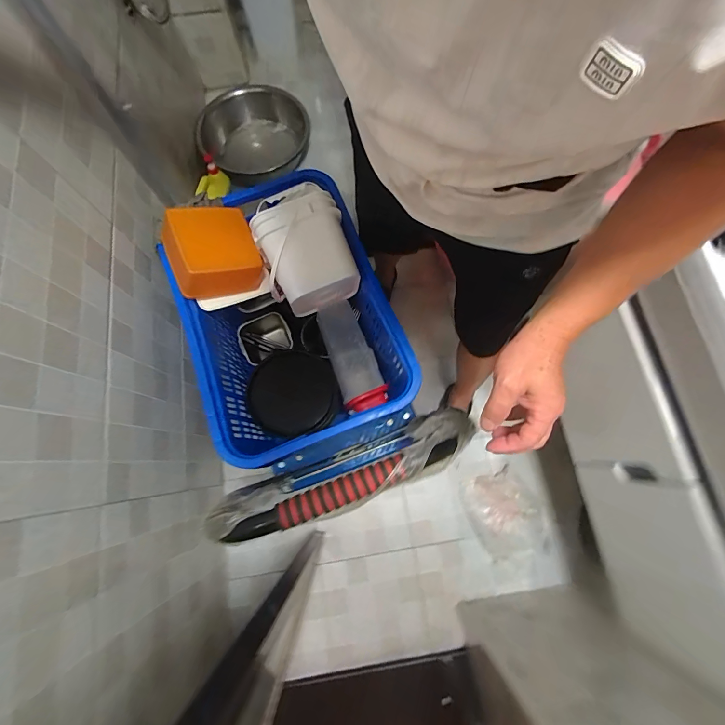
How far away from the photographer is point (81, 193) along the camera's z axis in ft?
2.336

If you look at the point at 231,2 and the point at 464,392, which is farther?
the point at 231,2

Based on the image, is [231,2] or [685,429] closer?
[685,429]

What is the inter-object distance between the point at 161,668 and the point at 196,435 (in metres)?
0.525

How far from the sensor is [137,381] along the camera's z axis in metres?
0.814

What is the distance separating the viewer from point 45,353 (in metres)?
0.577

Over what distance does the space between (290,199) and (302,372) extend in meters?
0.460

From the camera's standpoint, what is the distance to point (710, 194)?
0.293 m

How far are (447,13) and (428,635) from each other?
51.81 inches

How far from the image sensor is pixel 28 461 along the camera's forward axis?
0.517 meters

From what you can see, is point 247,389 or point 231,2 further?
point 231,2

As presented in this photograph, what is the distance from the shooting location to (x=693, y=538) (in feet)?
1.899

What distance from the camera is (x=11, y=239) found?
0.540m

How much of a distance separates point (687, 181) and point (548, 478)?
106.7cm

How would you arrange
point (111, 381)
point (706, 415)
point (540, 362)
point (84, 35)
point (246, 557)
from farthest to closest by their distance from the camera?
point (246, 557) > point (84, 35) > point (111, 381) > point (706, 415) > point (540, 362)

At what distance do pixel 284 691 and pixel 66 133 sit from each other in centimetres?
147.6

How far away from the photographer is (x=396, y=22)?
211 millimetres

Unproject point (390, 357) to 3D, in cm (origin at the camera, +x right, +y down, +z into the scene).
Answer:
(7.0, -1.2, 90.0)

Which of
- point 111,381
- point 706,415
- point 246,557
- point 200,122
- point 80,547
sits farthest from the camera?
point 200,122

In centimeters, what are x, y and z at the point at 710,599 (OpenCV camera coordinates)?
(54.5, 37.1, 55.5)

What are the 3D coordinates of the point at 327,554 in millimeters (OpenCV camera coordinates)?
(-112, 604, 1117)

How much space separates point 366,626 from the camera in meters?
1.037

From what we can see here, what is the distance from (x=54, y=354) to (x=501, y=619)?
1.209 meters
